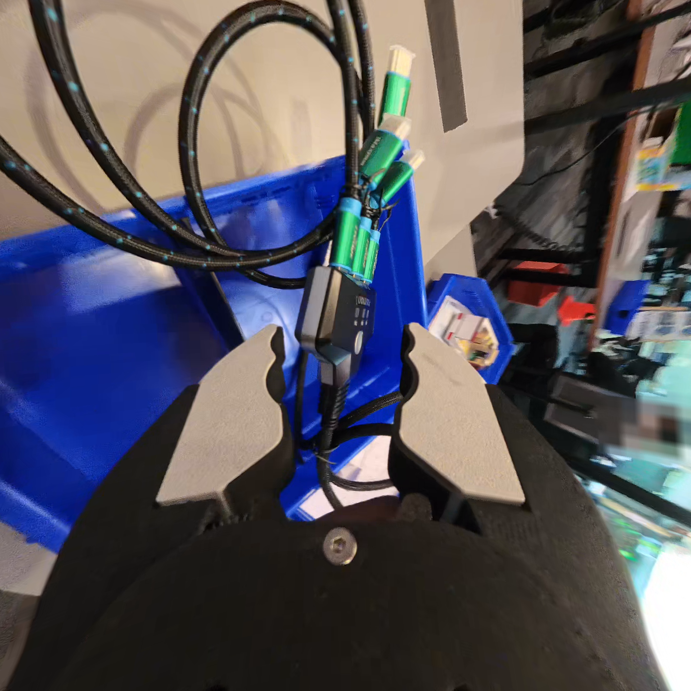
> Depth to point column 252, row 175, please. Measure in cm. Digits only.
22.9
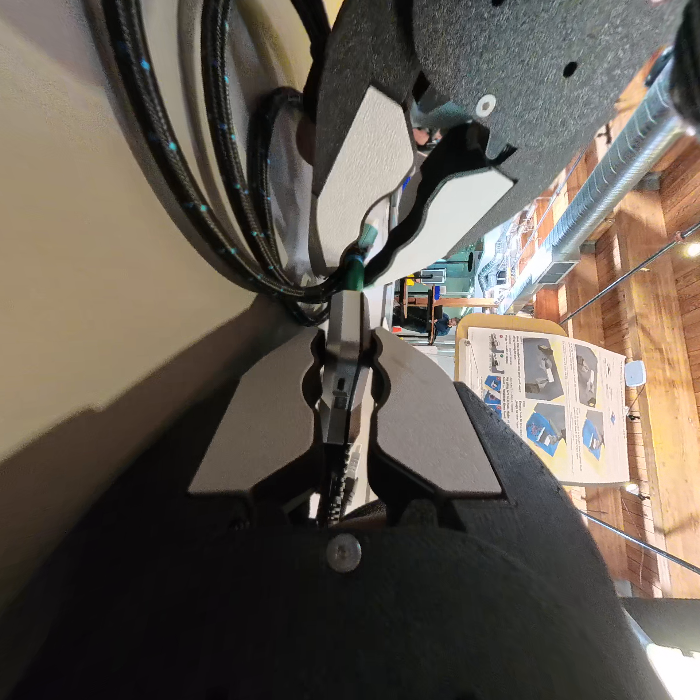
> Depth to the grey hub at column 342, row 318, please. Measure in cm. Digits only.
11.8
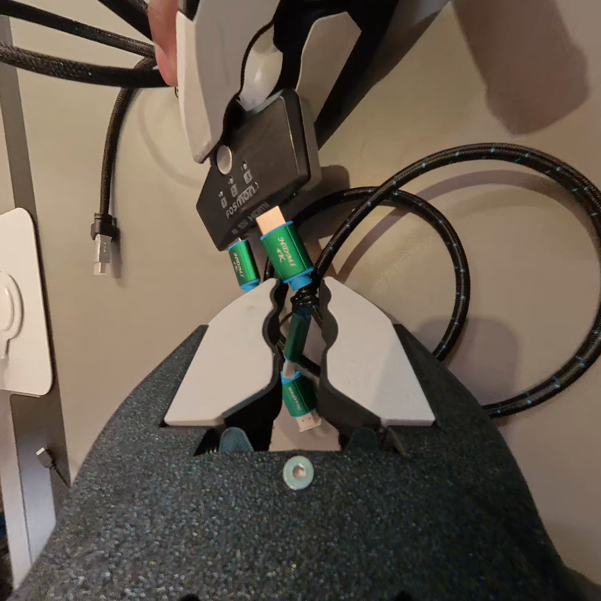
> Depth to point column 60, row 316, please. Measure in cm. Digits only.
29.0
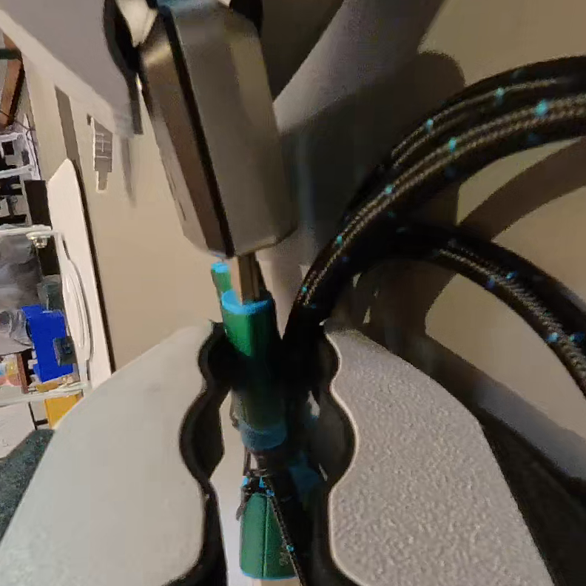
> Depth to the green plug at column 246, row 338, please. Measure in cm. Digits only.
11.6
